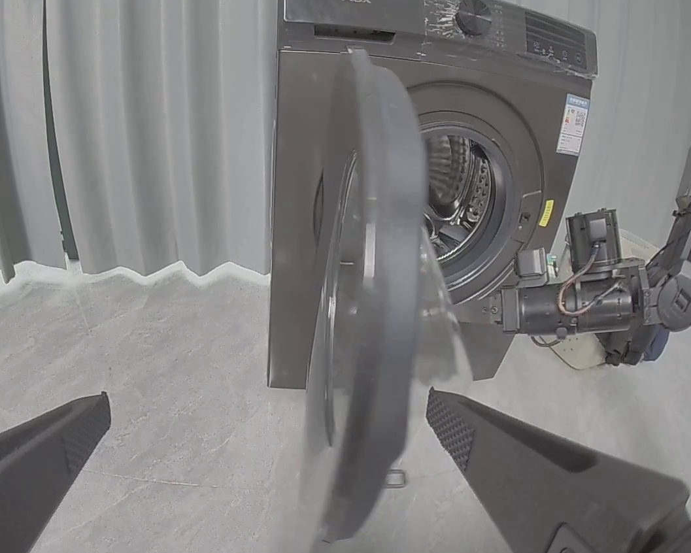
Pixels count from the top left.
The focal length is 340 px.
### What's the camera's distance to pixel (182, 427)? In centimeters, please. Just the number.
66.1

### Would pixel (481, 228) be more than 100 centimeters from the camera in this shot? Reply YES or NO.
NO.

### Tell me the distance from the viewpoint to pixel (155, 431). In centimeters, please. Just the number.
63.2

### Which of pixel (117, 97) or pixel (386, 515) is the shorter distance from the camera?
pixel (386, 515)

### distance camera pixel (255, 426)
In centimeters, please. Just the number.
71.0

